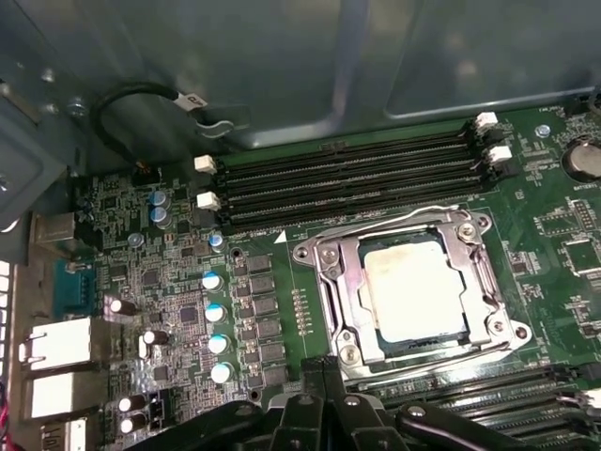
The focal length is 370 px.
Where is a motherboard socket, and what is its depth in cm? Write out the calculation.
Position in the image: (410, 282)
Endpoints: (324, 314), (495, 276)
Size in the image = √((495 − 324)² + (314 − 276)²) = 175 px
Physical size ≈ 8.4 cm
Depth = focal length × physical size / size in the image = 370 × 8.4 / 175 = 17.8 cm
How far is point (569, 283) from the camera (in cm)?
18.1
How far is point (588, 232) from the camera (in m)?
0.189
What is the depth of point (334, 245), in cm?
18.2
